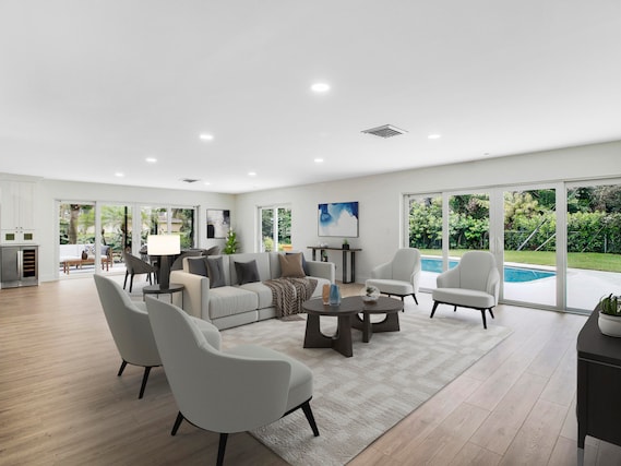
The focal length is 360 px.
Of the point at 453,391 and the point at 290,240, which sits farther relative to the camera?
the point at 290,240

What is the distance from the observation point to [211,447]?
2.08 m

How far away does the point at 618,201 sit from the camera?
4.75 metres

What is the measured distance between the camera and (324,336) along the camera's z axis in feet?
12.1

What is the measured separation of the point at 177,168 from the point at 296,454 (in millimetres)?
6189

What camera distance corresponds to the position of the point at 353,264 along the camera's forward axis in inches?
317

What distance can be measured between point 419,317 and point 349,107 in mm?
2963

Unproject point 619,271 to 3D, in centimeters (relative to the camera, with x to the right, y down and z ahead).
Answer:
(421, 52, 475)

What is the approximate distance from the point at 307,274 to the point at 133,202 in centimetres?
628

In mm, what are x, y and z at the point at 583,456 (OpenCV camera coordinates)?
(1408, 1153, 1805)

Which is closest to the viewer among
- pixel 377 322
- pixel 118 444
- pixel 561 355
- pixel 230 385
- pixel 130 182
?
pixel 230 385

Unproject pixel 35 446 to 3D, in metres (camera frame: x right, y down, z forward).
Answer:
(-1.58, 1.23, 2.13)

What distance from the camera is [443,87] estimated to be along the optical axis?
3.02 meters

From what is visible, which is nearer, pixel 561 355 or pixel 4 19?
pixel 4 19

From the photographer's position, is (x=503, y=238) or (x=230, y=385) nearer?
(x=230, y=385)

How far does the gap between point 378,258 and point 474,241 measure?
2092mm

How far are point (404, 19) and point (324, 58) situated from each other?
65 centimetres

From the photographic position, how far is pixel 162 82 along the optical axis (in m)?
3.00

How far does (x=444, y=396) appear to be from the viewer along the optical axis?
2.65 metres

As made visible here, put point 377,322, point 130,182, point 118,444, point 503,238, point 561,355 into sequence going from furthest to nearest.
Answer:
point 130,182 > point 503,238 > point 377,322 > point 561,355 > point 118,444

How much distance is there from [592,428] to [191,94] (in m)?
3.66

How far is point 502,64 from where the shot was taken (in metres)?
2.58

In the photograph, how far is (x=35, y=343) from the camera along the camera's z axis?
3.99 m
